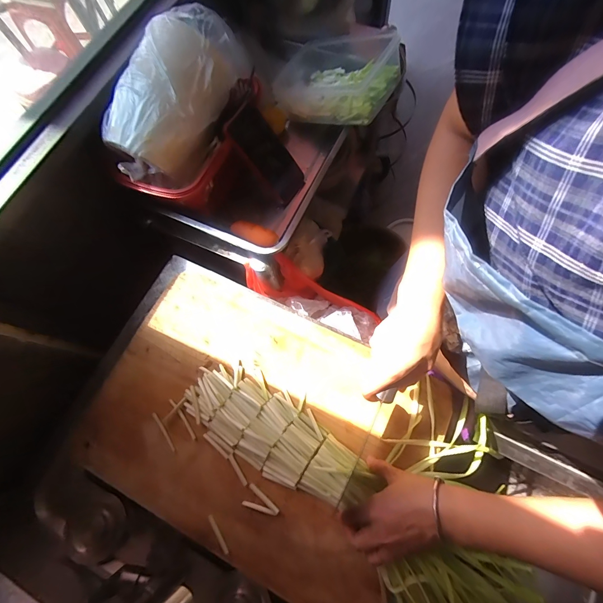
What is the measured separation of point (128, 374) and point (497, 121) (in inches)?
21.72

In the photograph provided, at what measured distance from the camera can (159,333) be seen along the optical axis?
519 millimetres

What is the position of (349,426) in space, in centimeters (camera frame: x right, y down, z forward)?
(6.9, 18.0, 44.8)

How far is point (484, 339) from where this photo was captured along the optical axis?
9.83 inches

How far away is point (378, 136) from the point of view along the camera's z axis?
1.05 meters

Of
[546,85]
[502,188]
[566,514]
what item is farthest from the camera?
[566,514]

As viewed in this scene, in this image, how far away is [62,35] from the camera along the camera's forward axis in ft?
4.85

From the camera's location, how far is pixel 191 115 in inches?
18.41

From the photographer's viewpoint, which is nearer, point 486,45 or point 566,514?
point 486,45

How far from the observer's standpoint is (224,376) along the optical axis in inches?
18.83

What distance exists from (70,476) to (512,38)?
2.319ft

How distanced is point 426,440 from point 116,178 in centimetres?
61.8

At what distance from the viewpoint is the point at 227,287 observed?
546 millimetres

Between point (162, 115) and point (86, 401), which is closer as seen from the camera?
point (162, 115)

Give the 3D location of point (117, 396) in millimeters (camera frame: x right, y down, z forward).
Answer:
(-282, 148, 498)

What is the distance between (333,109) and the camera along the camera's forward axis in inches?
23.58

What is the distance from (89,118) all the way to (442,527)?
0.68 m

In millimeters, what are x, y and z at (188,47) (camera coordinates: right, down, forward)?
(-159, -361, 459)

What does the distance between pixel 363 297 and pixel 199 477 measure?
67.5 centimetres

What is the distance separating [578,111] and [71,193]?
596mm

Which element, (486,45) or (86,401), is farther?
(86,401)

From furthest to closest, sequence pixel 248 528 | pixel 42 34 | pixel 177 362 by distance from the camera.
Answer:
pixel 42 34 → pixel 177 362 → pixel 248 528

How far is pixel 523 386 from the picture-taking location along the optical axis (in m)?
0.24
